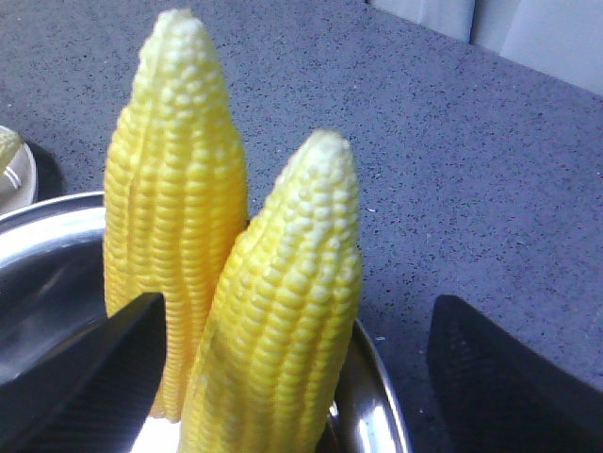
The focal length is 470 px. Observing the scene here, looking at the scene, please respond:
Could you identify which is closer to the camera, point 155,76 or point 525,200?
point 155,76

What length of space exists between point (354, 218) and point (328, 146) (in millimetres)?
20

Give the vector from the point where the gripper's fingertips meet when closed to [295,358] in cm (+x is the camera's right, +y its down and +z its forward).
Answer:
(-0.2, 0.9, 0.4)

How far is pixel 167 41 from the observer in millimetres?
111

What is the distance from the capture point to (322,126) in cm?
39.8

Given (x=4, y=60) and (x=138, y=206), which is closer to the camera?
(x=138, y=206)

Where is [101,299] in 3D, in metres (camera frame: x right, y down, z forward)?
(-0.101, 0.045, 0.237)

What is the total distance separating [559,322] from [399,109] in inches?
8.06

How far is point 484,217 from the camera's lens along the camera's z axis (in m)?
0.334

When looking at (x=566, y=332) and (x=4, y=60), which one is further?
(x=4, y=60)

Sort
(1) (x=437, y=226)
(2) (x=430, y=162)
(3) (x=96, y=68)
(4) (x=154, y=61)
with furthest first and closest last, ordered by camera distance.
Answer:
(3) (x=96, y=68), (2) (x=430, y=162), (1) (x=437, y=226), (4) (x=154, y=61)

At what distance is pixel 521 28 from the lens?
1.283 feet

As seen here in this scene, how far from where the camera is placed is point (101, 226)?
0.210 meters

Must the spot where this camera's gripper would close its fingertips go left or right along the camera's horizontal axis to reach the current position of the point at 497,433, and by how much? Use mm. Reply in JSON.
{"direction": "right", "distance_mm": 35}

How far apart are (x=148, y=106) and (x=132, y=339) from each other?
5.7 cm

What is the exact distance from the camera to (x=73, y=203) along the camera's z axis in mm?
212

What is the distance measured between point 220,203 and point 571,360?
25.0 centimetres

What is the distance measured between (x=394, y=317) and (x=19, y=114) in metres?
0.388

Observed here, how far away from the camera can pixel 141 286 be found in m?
0.147

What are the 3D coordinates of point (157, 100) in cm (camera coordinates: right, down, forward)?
(-3.6, -2.7, 11.6)

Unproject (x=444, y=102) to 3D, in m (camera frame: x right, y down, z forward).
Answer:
(0.120, -0.092, 0.399)

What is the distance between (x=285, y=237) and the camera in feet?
0.382

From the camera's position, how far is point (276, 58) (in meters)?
0.453

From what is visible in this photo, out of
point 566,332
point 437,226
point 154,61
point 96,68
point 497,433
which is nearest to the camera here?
point 497,433

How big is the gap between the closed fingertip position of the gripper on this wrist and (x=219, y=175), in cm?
4.7

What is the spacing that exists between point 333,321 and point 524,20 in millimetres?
363

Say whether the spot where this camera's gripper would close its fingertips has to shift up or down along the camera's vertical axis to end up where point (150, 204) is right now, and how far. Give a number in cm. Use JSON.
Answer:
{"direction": "up", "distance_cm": 3.2}
